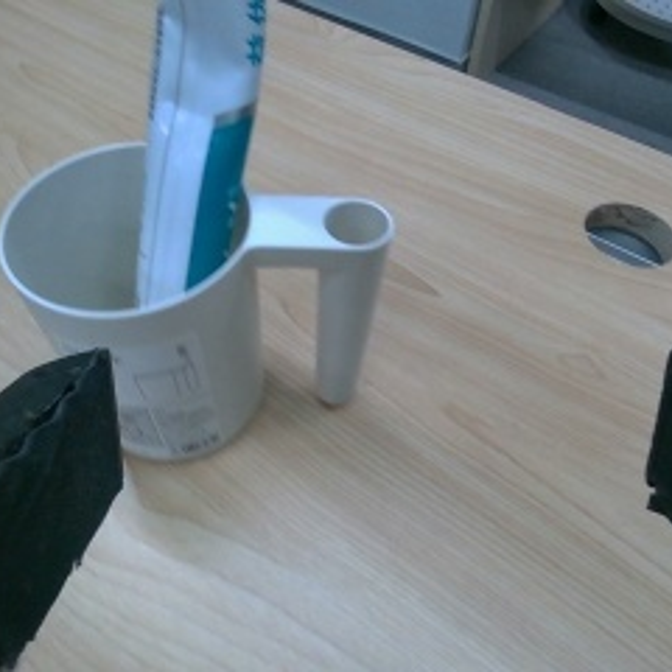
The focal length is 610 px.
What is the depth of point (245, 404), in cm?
23.2
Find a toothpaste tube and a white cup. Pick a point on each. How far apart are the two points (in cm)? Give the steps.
Toothpaste tube: at (211, 29), depth ~ 16.8 cm
White cup: at (183, 343), depth ~ 17.4 cm
Offset in the image plane ~ 8.8 cm
Depth offset = 17.4 - 16.8 = 0.6 cm
Straight-line distance = sqrt(offset in the image plane**2 + depth offset**2) = sqrt(8.8**2 + 0.6**2) = 8.8 cm
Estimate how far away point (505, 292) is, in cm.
30.0
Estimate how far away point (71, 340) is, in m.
0.169
